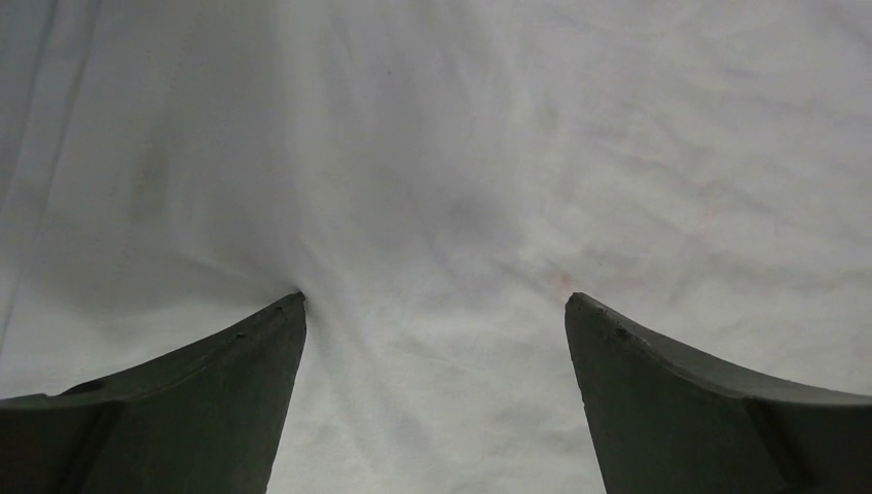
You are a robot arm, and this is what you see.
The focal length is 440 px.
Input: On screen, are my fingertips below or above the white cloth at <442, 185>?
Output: below
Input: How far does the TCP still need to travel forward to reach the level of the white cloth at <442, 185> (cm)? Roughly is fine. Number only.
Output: 4
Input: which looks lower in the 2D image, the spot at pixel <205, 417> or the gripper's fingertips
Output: the spot at pixel <205, 417>
